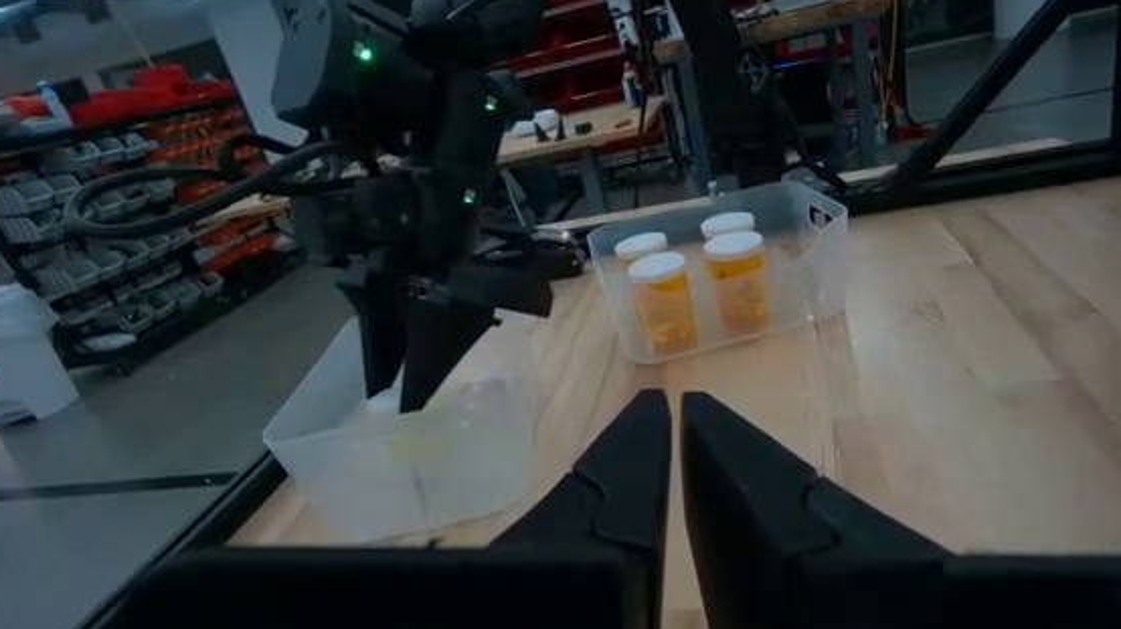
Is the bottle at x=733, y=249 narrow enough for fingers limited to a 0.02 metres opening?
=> no
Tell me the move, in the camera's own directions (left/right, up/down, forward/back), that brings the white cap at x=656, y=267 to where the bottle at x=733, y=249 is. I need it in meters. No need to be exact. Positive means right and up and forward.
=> 0.06, 0.01, 0.00
